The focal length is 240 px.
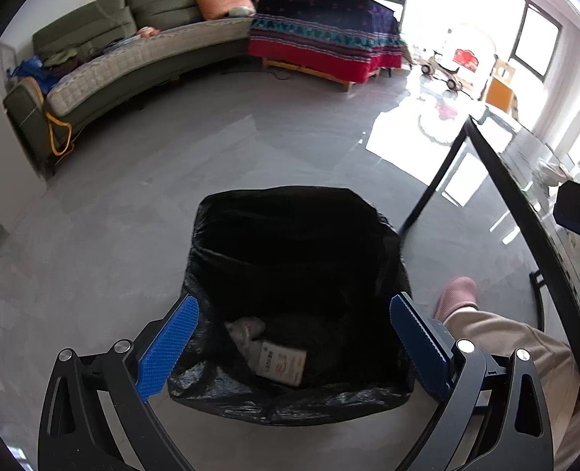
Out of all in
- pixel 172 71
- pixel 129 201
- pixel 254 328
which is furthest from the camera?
pixel 172 71

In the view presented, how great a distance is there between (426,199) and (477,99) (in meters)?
2.956

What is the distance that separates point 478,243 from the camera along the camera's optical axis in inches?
25.76

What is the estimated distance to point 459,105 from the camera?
165.7cm

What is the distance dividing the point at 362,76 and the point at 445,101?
1174mm

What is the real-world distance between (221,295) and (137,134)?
3.285 feet

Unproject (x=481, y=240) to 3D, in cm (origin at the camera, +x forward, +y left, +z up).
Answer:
(66.4, -69.9, -1.8)

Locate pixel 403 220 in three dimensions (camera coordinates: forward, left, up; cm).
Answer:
(69.4, -36.1, 4.9)

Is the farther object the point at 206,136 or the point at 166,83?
the point at 166,83

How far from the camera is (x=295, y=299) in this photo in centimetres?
45.2

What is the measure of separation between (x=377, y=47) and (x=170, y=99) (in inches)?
52.75

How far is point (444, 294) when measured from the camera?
53.4 cm

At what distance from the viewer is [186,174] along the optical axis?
74.9cm

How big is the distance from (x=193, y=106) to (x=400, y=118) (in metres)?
1.150

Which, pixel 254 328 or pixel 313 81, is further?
pixel 313 81

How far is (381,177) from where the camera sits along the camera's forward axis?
0.802 meters

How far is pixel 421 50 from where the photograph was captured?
165.7cm

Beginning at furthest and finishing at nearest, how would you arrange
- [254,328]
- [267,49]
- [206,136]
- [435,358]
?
[267,49] → [206,136] → [254,328] → [435,358]

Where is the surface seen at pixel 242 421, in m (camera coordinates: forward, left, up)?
(0.360, 0.097, -0.372)

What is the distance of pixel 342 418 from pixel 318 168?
738 millimetres

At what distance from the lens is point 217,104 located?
3.476 ft

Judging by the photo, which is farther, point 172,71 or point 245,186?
point 172,71

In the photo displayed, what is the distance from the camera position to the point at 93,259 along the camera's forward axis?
0.531m
